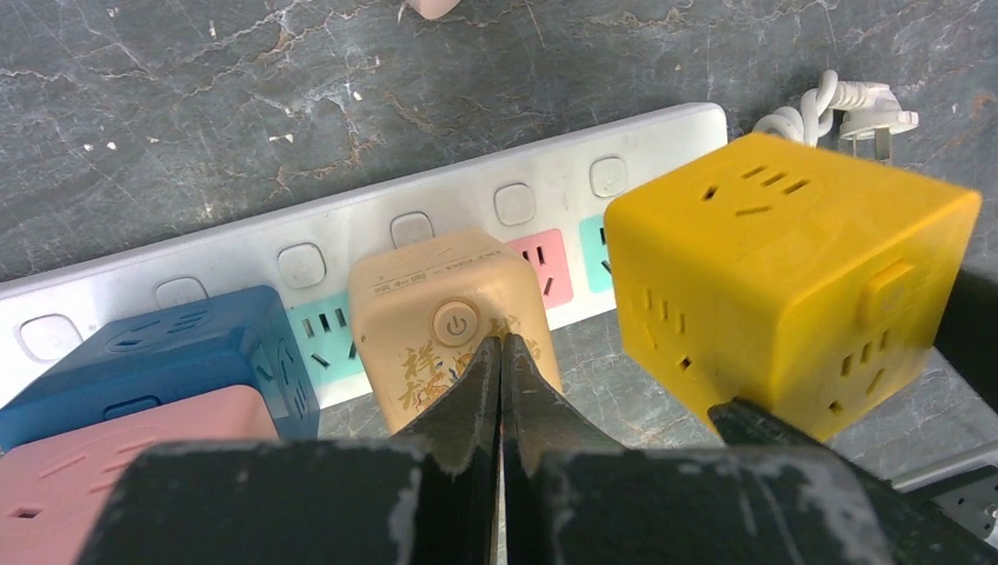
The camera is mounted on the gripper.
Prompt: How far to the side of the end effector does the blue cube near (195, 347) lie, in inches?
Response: left 3.2 inches

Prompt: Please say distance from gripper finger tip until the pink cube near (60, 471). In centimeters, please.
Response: 10.4 centimeters

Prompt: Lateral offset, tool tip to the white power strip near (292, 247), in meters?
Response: left 0.075 meters

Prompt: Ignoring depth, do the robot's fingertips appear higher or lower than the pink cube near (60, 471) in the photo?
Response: higher

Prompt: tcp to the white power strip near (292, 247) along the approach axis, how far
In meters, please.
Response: 0.047 meters

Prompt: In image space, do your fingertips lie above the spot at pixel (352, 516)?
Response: yes

